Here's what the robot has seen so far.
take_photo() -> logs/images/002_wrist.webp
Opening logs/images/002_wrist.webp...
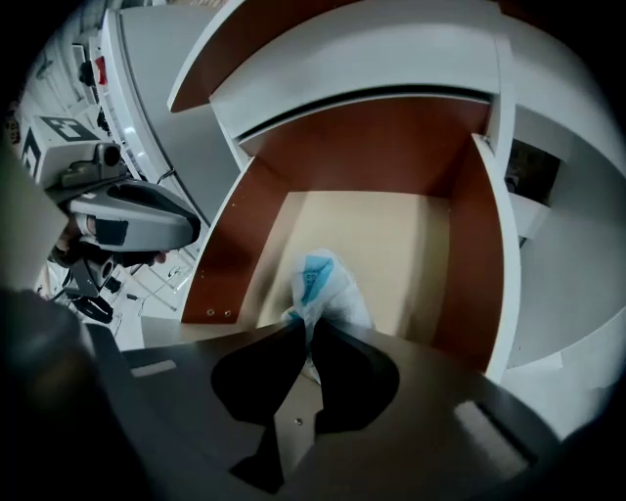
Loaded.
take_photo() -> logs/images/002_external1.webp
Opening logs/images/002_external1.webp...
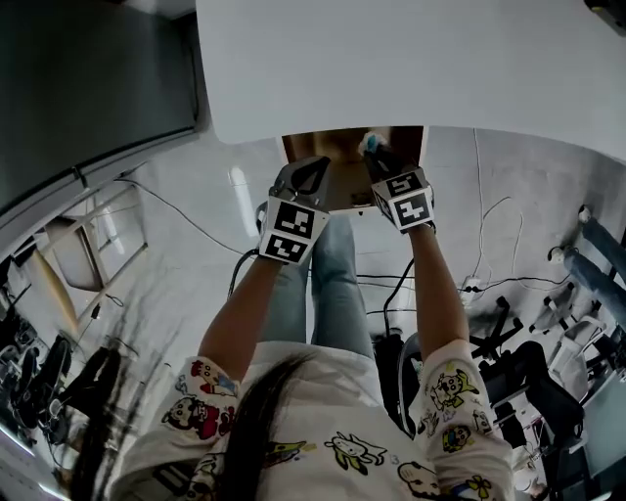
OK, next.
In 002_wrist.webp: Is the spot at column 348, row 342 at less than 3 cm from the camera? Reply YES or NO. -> NO
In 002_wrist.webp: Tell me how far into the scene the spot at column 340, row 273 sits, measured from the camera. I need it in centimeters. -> About 10.8 cm
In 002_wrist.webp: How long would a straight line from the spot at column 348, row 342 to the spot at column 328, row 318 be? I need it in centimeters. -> About 3.5 cm
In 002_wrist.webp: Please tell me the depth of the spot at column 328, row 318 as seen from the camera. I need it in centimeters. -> About 10.4 cm
